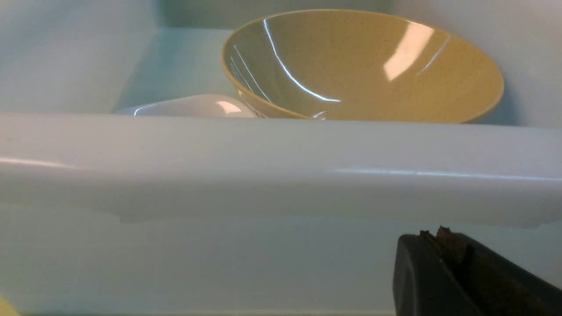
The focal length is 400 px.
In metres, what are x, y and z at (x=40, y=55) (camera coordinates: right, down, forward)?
(-0.186, -0.083, 0.306)

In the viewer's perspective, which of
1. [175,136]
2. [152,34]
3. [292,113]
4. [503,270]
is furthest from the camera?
[152,34]

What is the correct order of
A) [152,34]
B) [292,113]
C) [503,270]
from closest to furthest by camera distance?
[503,270] < [292,113] < [152,34]

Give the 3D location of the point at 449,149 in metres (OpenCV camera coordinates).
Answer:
(0.059, -0.005, 0.141)

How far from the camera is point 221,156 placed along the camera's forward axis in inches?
5.41

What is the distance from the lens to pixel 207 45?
0.552 m

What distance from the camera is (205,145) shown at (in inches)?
5.45

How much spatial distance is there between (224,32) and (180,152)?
497mm

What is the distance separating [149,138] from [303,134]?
0.054 m

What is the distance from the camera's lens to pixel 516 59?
304 millimetres

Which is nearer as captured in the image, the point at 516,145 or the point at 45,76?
the point at 516,145

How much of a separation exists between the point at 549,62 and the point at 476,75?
0.057 meters

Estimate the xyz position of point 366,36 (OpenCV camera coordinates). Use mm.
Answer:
(86, -129, 406)

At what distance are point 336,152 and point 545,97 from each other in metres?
0.212

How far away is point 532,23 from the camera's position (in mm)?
287

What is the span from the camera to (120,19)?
0.461 metres

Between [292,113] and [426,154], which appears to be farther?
[292,113]

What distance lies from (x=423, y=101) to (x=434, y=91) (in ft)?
0.039

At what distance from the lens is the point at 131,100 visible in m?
0.431

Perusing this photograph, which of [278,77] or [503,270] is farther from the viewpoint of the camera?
[278,77]

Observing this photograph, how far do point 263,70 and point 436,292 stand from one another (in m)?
0.310

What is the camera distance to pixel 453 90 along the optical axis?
1.111 ft

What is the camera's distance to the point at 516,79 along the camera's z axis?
0.988 feet
